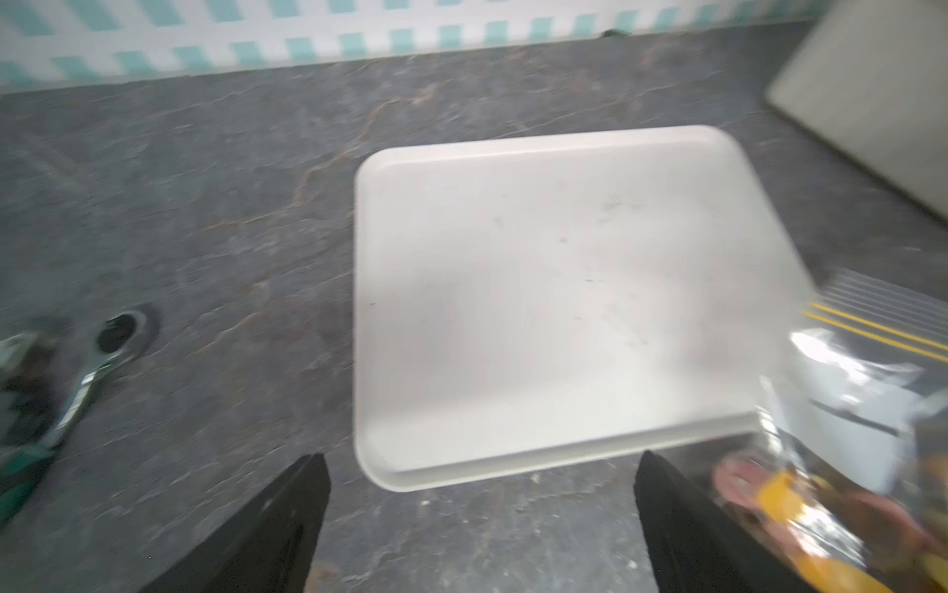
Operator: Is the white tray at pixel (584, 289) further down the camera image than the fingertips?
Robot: no
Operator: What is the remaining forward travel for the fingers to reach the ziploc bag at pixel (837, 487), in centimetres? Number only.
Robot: 5.3
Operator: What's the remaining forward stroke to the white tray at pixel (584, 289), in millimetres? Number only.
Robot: 188
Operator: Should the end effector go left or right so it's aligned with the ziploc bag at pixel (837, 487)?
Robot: right
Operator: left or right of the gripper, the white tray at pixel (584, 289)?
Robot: right
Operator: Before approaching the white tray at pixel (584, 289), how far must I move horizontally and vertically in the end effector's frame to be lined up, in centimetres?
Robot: right by 9.0 / down by 4.0
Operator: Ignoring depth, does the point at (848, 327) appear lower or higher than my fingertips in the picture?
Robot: higher
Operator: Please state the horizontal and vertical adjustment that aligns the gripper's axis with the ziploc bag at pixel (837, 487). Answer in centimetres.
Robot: right by 19.7 / down by 8.5
